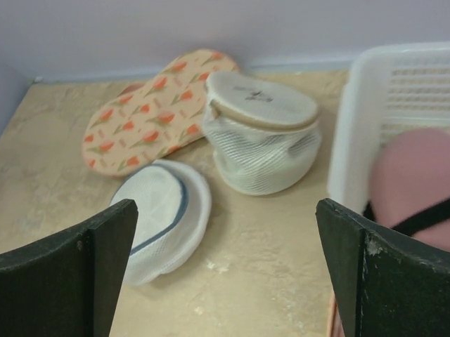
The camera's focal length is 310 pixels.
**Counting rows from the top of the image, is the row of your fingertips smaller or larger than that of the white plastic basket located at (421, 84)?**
larger

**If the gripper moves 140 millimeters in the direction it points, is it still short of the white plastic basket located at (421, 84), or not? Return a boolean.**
true

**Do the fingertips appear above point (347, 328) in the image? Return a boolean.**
true

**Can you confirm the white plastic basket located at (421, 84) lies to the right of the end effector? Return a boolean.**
true

